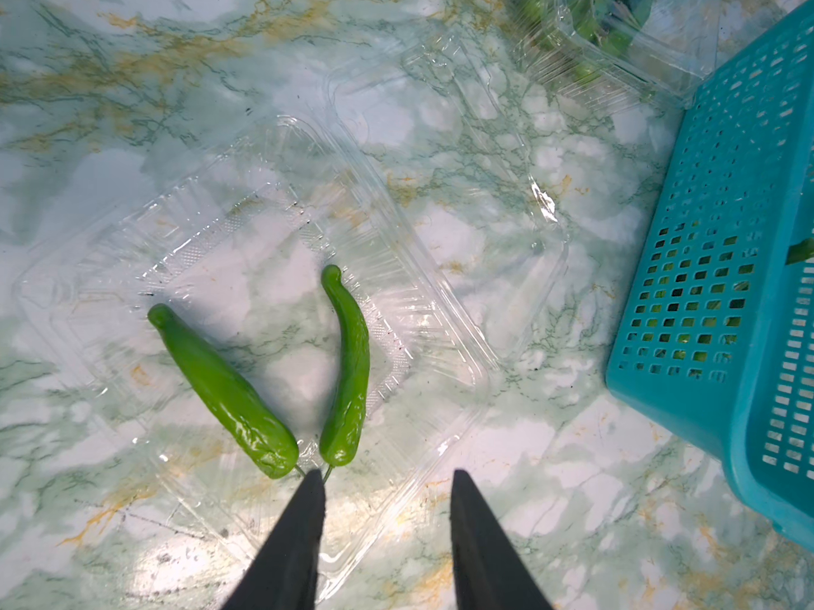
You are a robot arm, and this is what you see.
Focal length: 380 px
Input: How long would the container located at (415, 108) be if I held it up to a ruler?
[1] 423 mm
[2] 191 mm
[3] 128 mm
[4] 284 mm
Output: 2
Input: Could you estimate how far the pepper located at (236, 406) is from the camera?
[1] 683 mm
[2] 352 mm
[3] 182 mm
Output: 3
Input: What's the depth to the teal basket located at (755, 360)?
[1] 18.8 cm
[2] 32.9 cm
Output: 1
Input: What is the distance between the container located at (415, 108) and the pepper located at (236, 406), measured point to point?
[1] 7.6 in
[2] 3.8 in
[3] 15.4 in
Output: 1
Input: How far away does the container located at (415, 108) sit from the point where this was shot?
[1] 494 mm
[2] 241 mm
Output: 2
